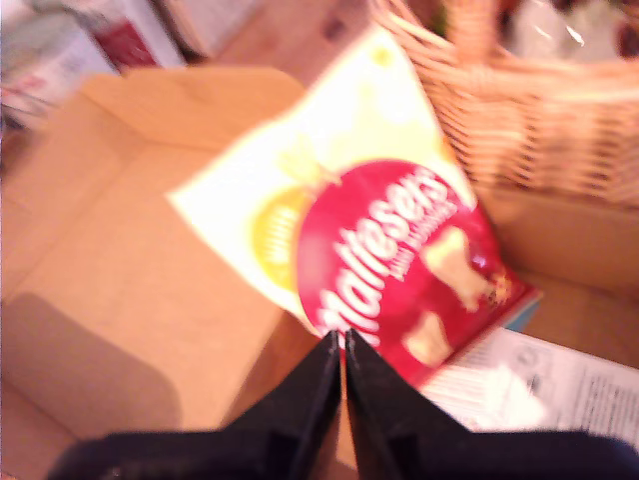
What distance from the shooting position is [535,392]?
0.226 metres

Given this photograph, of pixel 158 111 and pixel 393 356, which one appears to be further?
pixel 158 111

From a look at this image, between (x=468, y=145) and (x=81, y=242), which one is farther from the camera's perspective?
(x=81, y=242)

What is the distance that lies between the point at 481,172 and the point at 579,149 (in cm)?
4.8

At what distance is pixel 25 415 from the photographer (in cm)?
20.7

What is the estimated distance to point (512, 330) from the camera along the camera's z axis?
0.247m

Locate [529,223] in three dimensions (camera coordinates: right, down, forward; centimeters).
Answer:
(10.6, -1.2, 23.7)

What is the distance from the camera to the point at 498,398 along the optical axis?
9.03 inches

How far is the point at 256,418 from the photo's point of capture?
8.4cm

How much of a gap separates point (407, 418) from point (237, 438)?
0.121 feet

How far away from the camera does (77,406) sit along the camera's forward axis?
22.6cm

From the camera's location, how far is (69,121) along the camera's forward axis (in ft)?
1.123

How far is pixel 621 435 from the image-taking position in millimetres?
207

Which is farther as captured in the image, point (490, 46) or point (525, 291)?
point (525, 291)

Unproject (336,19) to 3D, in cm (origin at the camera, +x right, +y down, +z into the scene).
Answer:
(1.1, -24.3, 48.9)

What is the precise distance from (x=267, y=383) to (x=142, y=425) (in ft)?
0.194

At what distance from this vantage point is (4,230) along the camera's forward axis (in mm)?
309

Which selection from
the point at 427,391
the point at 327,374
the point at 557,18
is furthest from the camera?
the point at 557,18

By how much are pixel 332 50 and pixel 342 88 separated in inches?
10.77

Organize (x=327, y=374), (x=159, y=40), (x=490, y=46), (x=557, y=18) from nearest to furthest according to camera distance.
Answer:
(x=327, y=374) < (x=490, y=46) < (x=557, y=18) < (x=159, y=40)

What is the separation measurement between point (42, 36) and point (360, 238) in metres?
0.339

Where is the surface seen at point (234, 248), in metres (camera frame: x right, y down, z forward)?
(-0.041, 0.001, 0.200)

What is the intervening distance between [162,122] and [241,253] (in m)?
0.183
